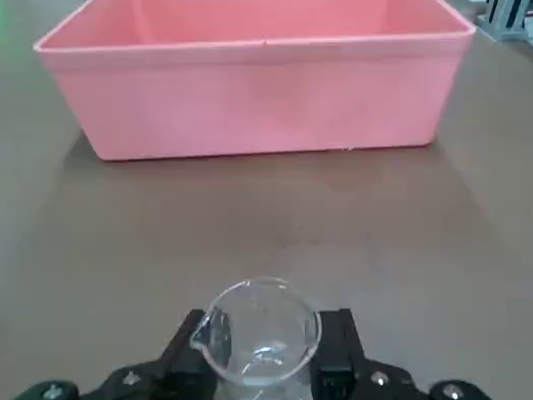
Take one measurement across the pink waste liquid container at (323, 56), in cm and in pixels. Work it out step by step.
True size ~ 30.3 cm
Edges: (48, 69), (467, 49)
Apparent size = sqrt((467 - 48)**2 + (69 - 49)**2) = 419 px
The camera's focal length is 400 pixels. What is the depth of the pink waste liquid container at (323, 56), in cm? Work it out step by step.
Distance from the camera = focal length * true size / apparent size = 400 * 30.3 / 419 = 28.9 cm
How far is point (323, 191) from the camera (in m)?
0.313
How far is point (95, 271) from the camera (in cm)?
25.7
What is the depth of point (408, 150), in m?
0.353
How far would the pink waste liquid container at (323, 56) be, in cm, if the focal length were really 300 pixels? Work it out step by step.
Distance from the camera = focal length * true size / apparent size = 300 * 30.3 / 419 = 21.7 cm
